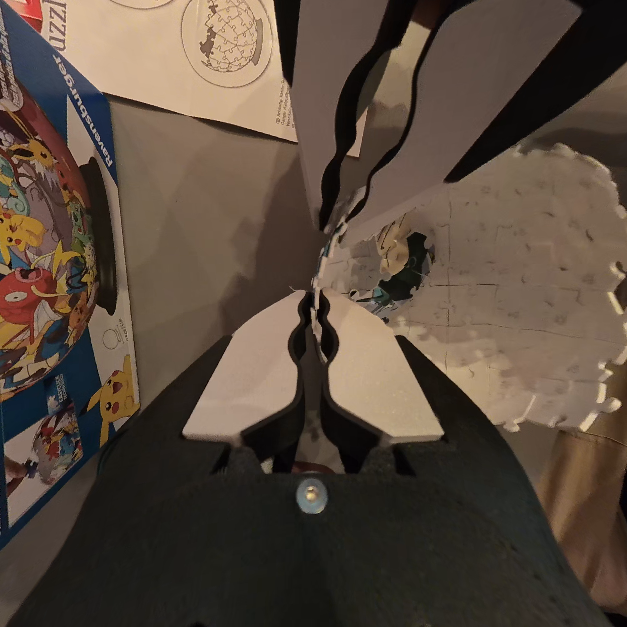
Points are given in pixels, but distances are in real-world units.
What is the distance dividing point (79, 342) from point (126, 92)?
14.0cm

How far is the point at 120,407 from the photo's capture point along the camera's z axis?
16.1cm

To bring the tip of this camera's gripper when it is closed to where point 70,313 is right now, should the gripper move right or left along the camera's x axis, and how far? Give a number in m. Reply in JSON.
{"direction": "left", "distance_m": 0.113}

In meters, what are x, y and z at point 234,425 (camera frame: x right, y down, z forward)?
(-0.020, 0.028, 0.065)

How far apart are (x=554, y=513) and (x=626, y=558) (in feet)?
0.300

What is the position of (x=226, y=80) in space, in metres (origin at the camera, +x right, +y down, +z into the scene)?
(-0.050, -0.135, 0.152)

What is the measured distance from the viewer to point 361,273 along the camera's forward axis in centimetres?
16.0

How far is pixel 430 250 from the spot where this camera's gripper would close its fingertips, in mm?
85

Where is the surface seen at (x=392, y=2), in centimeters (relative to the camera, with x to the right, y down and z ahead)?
(1.9, -7.6, 6.5)

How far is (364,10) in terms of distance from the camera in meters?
0.068

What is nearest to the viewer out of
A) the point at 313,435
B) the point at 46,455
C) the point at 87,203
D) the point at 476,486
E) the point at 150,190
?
the point at 476,486

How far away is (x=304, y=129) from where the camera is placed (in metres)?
0.097

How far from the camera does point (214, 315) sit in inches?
7.02

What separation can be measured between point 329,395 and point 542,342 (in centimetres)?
12.9

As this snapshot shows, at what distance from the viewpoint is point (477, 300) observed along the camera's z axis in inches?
6.44

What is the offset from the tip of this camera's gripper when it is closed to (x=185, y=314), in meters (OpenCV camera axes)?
(-0.086, 0.011, 0.033)

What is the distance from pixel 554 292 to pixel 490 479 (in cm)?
12.1

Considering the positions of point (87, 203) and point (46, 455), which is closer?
point (46, 455)

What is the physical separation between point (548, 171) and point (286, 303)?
0.405ft

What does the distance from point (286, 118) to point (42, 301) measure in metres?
0.157

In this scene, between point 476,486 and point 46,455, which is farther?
point 46,455

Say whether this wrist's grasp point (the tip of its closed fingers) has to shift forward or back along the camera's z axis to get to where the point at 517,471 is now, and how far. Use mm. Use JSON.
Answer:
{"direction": "back", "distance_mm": 87}

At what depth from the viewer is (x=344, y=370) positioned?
81 millimetres

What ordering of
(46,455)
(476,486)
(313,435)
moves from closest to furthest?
(476,486) → (46,455) → (313,435)

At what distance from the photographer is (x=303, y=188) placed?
16.9 centimetres

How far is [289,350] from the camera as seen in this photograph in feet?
0.289

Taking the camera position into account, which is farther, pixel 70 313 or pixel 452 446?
pixel 70 313
